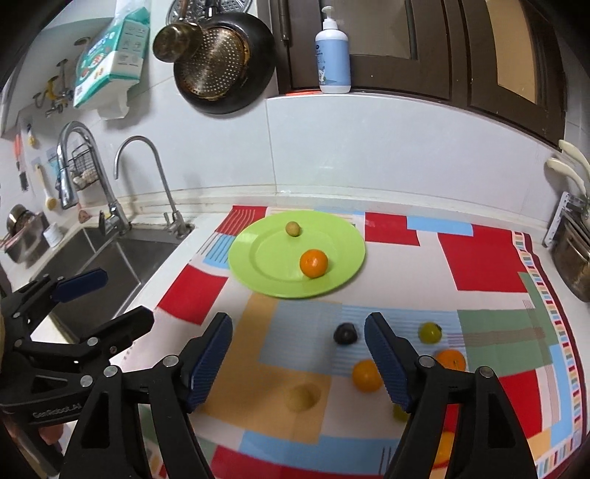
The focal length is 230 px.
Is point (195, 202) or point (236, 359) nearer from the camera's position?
point (236, 359)

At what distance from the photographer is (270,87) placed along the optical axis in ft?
1.145

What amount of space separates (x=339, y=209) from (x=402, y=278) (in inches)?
7.65

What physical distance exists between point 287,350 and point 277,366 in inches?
0.90

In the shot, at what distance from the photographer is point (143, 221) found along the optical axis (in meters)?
0.552

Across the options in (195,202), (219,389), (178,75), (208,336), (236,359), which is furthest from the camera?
(195,202)

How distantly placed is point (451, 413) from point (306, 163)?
457mm

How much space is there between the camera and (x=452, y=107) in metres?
0.292

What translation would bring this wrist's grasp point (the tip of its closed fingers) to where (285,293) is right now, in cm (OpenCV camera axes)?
(-1.8, 1.5, 15.6)

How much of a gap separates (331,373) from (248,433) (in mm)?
108

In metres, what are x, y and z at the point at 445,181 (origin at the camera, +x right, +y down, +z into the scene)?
(0.288, -0.142, 0.362)

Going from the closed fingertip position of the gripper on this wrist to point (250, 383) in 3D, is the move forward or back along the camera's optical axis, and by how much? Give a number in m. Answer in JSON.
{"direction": "forward", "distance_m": 0.081}

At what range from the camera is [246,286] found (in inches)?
12.76

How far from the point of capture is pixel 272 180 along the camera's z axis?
0.459 meters

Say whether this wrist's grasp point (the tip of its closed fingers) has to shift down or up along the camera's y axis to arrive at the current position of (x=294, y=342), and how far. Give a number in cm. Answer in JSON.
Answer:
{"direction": "down", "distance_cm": 6.6}

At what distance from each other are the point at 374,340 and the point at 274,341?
0.582 feet

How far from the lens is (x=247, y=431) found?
0.548 feet

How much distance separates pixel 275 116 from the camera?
0.368 m

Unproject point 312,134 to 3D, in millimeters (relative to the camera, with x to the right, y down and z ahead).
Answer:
(25, -220, 378)

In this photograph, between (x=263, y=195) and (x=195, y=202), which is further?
(x=195, y=202)

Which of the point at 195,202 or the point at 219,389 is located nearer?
the point at 219,389

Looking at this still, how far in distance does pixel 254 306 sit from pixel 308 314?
73 mm

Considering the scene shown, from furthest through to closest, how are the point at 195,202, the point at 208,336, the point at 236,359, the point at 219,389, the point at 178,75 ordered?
the point at 195,202 > the point at 178,75 > the point at 236,359 > the point at 219,389 > the point at 208,336

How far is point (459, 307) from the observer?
0.840 ft

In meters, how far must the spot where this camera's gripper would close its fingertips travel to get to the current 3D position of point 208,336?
0.057

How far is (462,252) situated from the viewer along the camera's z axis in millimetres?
339

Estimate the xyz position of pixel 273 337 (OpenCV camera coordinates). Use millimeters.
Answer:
(-30, 100, 256)
